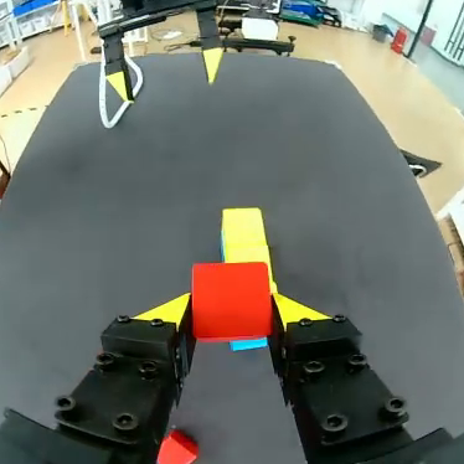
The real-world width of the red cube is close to 3.1cm.
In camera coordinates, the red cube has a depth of 9.6cm.
